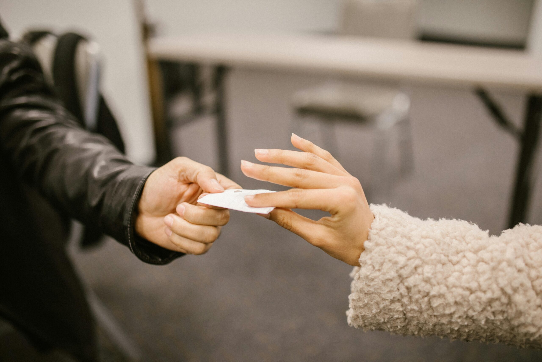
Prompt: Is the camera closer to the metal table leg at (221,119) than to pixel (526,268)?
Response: no

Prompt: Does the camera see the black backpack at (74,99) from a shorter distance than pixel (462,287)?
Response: no

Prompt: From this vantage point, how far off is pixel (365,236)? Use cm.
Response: roughly 58cm

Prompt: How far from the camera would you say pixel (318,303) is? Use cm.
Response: roughly 145cm

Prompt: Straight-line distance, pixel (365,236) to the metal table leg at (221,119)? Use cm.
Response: roughly 172cm

